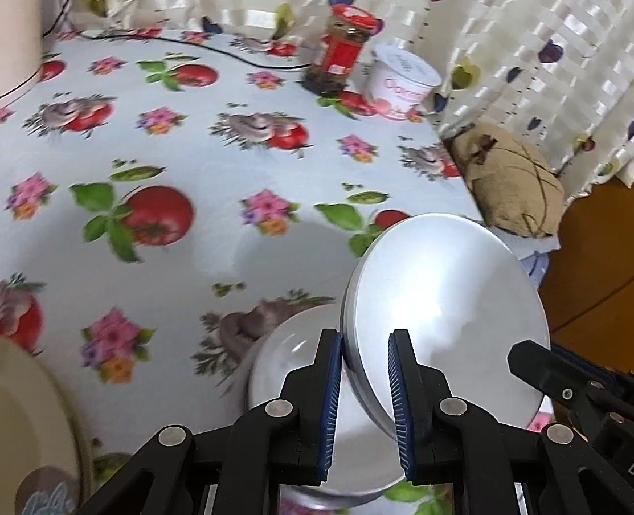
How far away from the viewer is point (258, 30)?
50.5 centimetres

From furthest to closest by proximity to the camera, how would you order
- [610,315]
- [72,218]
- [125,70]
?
[610,315]
[125,70]
[72,218]

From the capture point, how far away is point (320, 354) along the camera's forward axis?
110 millimetres

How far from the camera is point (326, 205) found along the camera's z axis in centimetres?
35.5

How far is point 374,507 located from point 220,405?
5.23 inches

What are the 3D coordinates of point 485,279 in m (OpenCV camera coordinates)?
(0.091, 0.012, 0.174)

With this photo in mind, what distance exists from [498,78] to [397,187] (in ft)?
1.310

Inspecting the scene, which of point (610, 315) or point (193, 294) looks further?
point (610, 315)

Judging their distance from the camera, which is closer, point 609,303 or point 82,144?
point 82,144

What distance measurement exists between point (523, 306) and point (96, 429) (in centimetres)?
27.7

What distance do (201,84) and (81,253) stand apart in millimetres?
284

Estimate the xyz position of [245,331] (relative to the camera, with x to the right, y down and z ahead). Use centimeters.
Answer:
(-5.5, 5.5, 25.8)

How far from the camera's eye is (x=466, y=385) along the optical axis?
0.158 metres

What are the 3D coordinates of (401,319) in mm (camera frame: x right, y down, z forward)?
(42, 31, 169)

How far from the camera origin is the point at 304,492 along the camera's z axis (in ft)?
0.565

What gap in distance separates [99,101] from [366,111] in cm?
37.9

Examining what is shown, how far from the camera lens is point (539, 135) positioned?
30.53 inches

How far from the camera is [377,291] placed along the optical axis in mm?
159

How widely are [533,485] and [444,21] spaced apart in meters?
0.632

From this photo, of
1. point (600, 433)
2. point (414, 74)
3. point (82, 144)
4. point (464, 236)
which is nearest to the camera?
point (600, 433)

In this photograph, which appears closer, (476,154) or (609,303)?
(476,154)

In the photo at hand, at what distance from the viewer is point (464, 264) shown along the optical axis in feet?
0.574

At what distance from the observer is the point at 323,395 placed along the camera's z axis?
0.089 metres
